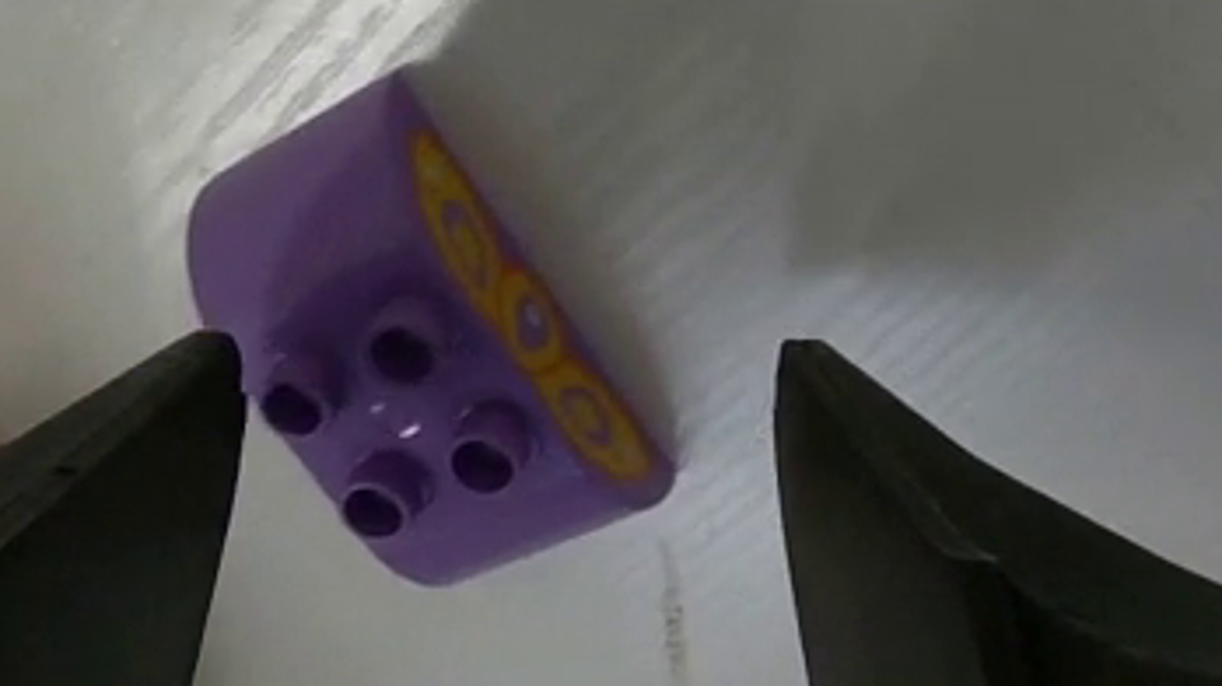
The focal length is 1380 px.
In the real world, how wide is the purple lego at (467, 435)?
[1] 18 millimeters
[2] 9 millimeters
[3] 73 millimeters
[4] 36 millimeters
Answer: [4]
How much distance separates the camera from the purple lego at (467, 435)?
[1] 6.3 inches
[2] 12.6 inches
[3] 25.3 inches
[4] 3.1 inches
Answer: [1]
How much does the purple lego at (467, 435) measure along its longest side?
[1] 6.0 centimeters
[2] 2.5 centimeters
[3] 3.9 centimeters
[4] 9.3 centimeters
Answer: [1]
